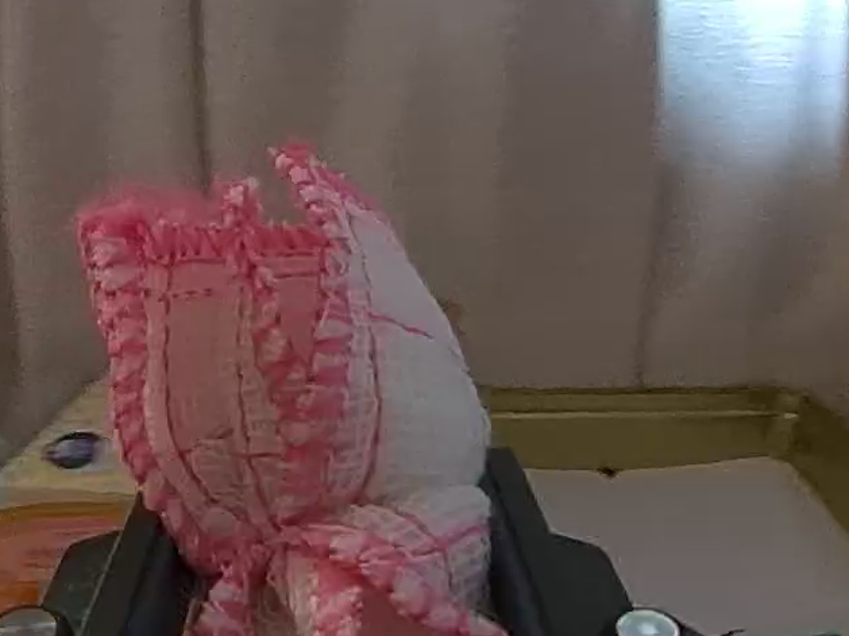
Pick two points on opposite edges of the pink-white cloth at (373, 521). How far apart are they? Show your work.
Physical span ≈ 3.7 cm
Edges: (180, 549), (486, 505)
Apparent span = sqrt((486 - 180)^2 + (549 - 505)^2) = 309 px
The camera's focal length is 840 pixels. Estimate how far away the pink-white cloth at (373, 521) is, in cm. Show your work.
Distance = focal length * physical span / apparent span = 840 * 3.7 / 309 = 10.1 cm
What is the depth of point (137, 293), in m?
0.105
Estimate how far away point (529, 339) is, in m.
0.369
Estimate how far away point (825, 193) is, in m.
0.328
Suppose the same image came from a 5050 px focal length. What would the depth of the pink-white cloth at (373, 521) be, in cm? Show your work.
Distance = focal length * physical span / apparent span = 5050 * 3.7 / 309 = 60.5 cm
